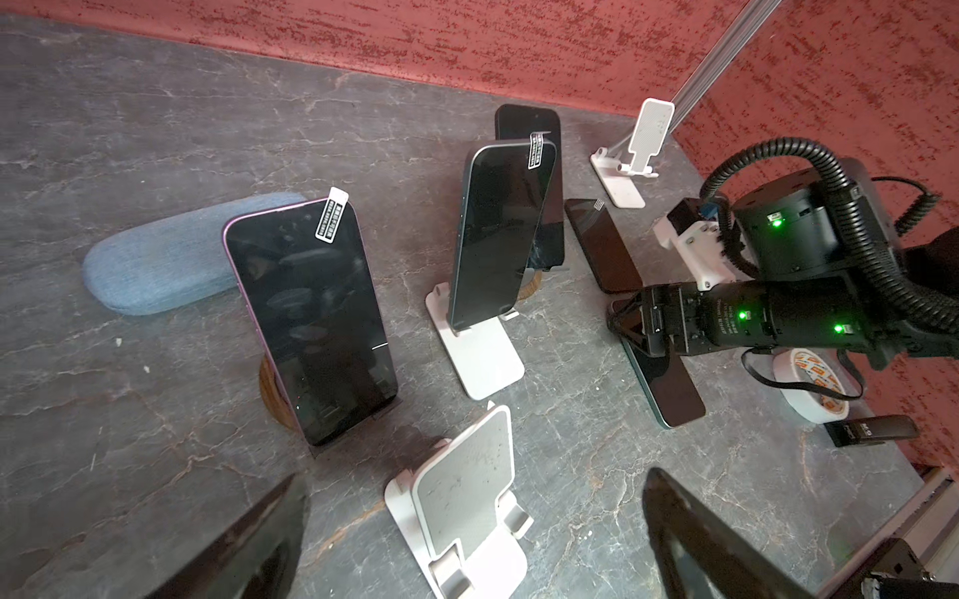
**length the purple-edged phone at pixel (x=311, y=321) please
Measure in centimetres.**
About 14.5 centimetres.

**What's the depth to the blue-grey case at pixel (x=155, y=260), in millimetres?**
About 251 millimetres.

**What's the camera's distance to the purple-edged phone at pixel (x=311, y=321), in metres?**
About 0.206 metres.

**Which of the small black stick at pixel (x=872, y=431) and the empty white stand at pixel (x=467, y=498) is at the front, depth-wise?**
The empty white stand.

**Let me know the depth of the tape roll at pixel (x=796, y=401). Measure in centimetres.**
About 44.5 centimetres.

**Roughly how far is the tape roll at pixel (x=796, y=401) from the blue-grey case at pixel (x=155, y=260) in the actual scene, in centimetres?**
About 70.7 centimetres.

